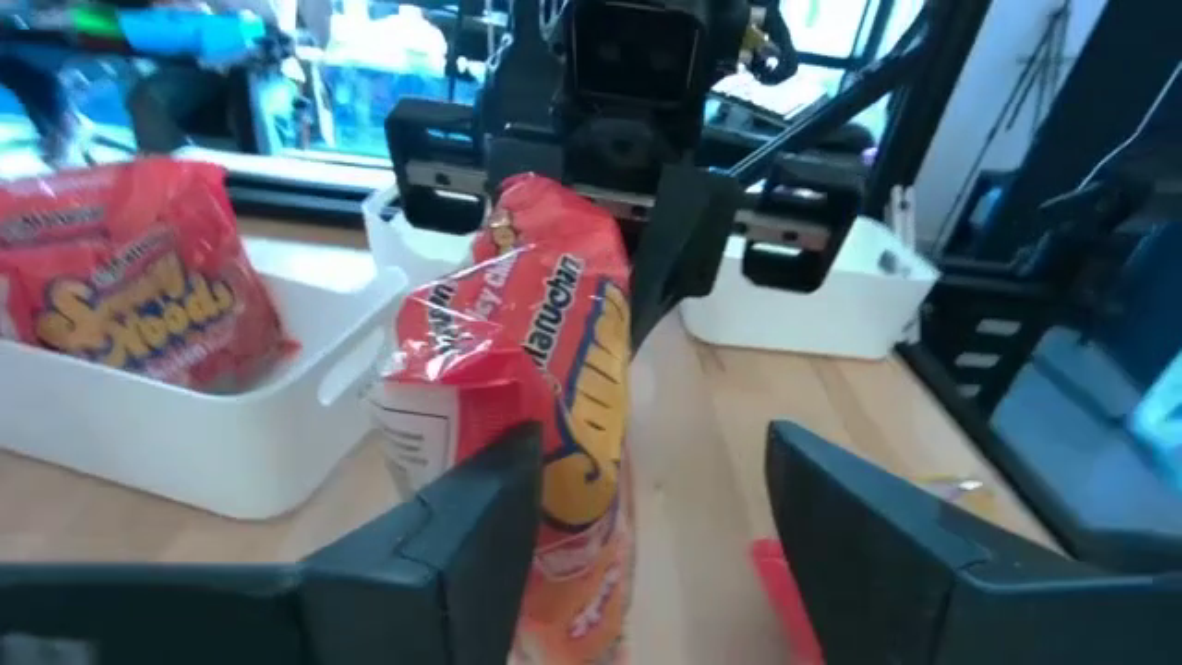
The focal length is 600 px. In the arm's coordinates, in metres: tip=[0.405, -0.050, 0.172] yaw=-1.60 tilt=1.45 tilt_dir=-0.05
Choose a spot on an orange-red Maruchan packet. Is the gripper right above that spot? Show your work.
Orange-red Maruchan packet: at (510, 331)
Going straight down, the gripper lands at: (622, 554)
Error right in the picture ≈ -0.030 m
Error up in the picture ≈ 0.023 m
Picture right, in the arm's axes = (cos(yaw), sin(yaw)) = (cos(-1.60), sin(-1.60)) = (-0.029, -1.000)
Picture up, in the arm's axes = (-sin(yaw), cos(yaw)) = (1.000, -0.029)
Move = error right × picture right + error up × picture up = -0.030 × (-0.029, -1.000) + 0.023 × (1.000, -0.029) = (0.024, 0.029) m
New position = tip + move = (0.405, -0.050) + (0.024, 0.029) = (0.429, -0.021) m
Distance to move = √(0.024² + 0.029²) = 0.038 m
Lined up (within 0.02 m)? 0.038 ≥ 0.02, so no
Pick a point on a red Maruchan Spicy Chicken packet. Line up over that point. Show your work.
Red Maruchan Spicy Chicken packet: at (133, 292)
Going straight down, the gripper lands at: (622, 554)
Error right in the picture ≈ -0.222 m
Error up in the picture ≈ 0.172 m
Picture right, in the arm's axes = (cos(yaw), sin(yaw)) = (cos(-1.60), sin(-1.60)) = (-0.029, -1.000)
Picture up, in the arm's axes = (-sin(yaw), cos(yaw)) = (1.000, -0.029)
Move = error right × picture right + error up × picture up = -0.222 × (-0.029, -1.000) + 0.172 × (1.000, -0.029) = (0.178, 0.217) m
New position = tip + move = (0.405, -0.050) + (0.178, 0.217) = (0.583, 0.167) m
Distance to move = √(0.178² + 0.217²) = 0.281 m
Lined up before the move (within 0.02 m)? 0.281 ≥ 0.02, so no
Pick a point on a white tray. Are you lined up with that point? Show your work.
White tray: at (235, 453)
Going straight down, the gripper lands at: (622, 554)
Error right in the picture ≈ -0.151 m
Error up in the picture ≈ 0.120 m
Picture right, in the arm's axes = (cos(yaw), sin(yaw)) = (cos(-1.60), sin(-1.60)) = (-0.029, -1.000)
Picture up, in the arm's axes = (-sin(yaw), cos(yaw)) = (1.000, -0.029)
Move = error right × picture right + error up × picture up = -0.151 × (-0.029, -1.000) + 0.120 × (1.000, -0.029) = (0.124, 0.148) m
New position = tip + move = (0.405, -0.050) + (0.124, 0.148) = (0.529, 0.098) m
Distance to move = √(0.124² + 0.148²) = 0.193 m
Lined up (within 0.02 m)? 0.193 ≥ 0.02, so no
